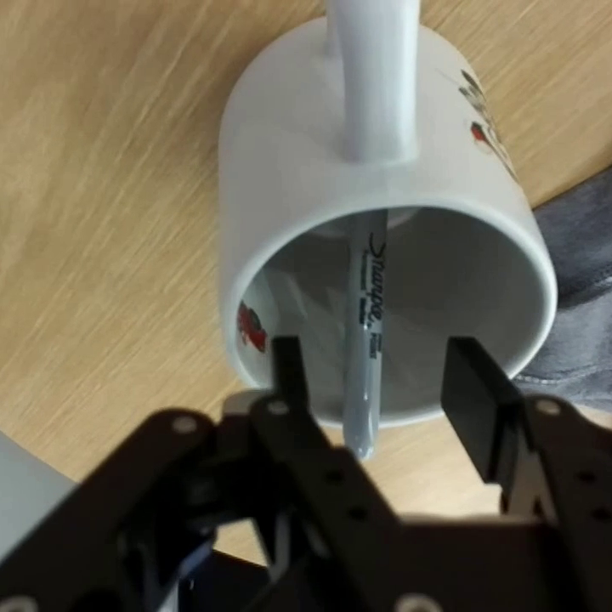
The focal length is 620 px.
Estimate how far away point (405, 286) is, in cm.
21.9
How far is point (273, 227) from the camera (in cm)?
15.2
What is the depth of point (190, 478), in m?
0.112
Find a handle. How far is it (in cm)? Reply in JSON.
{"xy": [383, 70], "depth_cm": 13.3}
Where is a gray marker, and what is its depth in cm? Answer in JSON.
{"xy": [357, 427], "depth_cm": 18.9}
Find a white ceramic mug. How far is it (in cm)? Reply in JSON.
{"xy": [357, 133], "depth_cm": 14.4}
